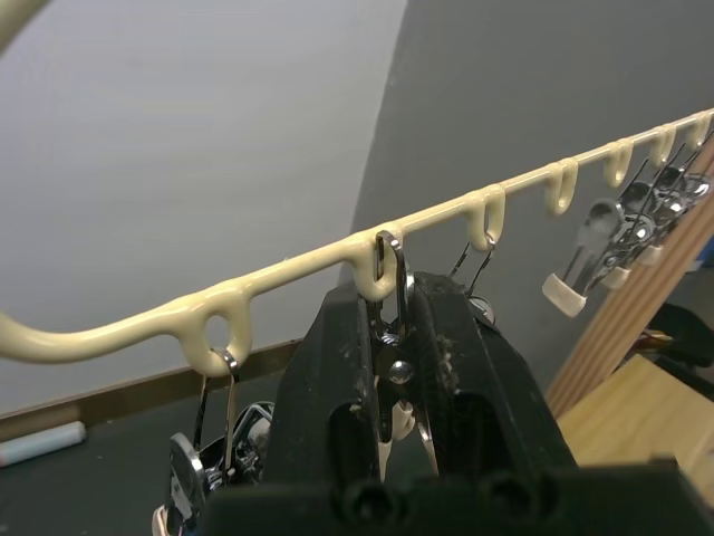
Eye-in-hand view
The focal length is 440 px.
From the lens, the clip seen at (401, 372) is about 9.0 centimeters away.
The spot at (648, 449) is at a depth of 39.9 centimeters.
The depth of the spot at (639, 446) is 40.0 centimeters.
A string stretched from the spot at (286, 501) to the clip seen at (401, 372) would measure 4.5 centimeters.
